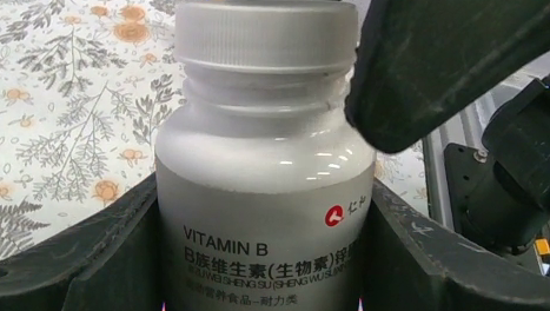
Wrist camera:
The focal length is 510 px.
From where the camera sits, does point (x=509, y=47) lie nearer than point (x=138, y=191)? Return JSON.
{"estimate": true}
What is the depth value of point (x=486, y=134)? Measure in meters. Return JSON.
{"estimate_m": 0.403}
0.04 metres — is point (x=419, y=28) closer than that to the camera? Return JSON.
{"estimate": false}
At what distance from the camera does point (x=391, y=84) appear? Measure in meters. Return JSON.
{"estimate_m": 0.077}
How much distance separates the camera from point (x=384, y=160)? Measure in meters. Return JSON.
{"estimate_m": 0.516}
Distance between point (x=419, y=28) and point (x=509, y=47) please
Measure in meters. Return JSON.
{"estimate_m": 0.018}
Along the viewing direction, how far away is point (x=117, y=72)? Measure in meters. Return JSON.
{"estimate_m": 0.523}
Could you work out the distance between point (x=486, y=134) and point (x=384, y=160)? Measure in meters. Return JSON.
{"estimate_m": 0.129}
